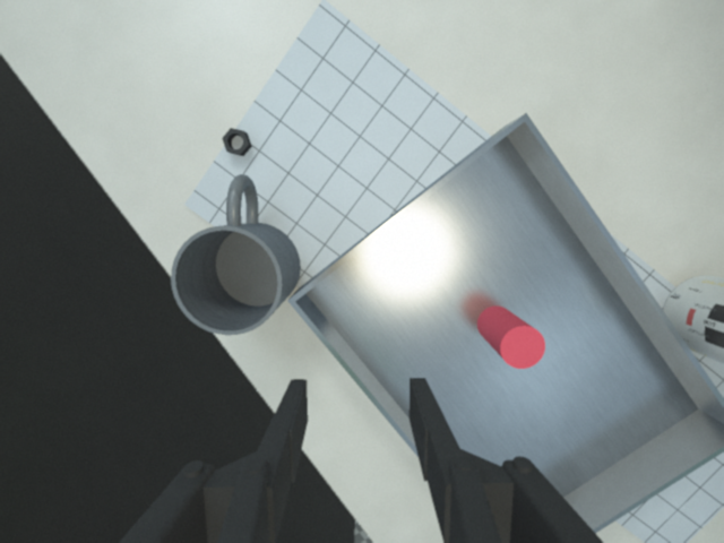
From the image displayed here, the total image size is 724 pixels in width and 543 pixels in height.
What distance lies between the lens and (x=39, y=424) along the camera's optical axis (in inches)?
18.57

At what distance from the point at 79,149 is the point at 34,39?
0.091 m

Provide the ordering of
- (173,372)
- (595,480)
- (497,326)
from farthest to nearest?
(173,372) → (595,480) → (497,326)

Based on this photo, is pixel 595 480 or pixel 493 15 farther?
pixel 595 480

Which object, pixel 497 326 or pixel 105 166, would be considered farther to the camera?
pixel 105 166

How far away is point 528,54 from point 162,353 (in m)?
0.752

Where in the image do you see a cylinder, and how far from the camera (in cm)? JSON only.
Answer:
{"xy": [511, 337], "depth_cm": 28.1}

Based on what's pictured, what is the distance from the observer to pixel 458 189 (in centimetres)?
32.3

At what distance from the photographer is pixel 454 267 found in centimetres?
33.4

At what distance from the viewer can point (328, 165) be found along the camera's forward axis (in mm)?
324

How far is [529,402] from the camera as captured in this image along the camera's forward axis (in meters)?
0.352

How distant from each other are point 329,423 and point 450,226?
214 millimetres

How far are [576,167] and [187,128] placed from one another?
0.330 meters

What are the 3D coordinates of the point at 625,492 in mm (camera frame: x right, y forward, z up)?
(228, 333, -192)

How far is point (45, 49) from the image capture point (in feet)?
1.034

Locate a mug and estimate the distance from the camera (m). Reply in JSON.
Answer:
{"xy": [235, 268], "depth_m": 0.335}

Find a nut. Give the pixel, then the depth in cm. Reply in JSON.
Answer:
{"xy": [229, 141], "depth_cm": 31.6}

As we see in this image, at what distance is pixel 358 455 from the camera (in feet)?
1.210

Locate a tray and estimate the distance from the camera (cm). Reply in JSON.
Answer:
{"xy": [558, 275], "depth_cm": 33.4}

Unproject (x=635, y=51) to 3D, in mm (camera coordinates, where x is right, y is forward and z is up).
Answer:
(221, 311, 178)

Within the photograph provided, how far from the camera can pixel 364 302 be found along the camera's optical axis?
1.113 feet
